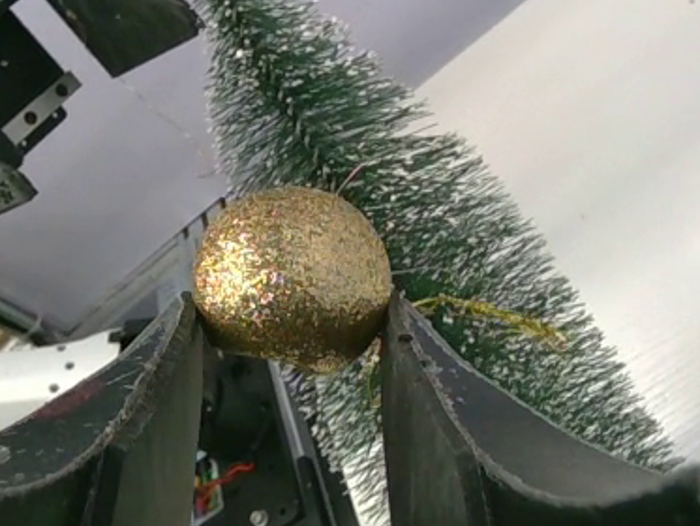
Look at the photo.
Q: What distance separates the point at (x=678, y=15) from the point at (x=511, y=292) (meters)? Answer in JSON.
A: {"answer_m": 0.471}
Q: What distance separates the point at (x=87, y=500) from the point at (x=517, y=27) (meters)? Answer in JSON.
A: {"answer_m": 0.707}
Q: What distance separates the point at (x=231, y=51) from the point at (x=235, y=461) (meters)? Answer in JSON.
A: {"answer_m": 0.463}
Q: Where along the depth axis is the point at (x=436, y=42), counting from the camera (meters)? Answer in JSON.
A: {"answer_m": 0.801}
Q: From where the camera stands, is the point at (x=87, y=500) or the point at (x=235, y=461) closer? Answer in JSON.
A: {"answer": "point at (x=87, y=500)"}
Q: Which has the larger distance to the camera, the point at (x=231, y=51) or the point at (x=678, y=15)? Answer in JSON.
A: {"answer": "point at (x=678, y=15)"}
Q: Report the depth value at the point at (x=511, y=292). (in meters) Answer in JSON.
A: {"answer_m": 0.230}
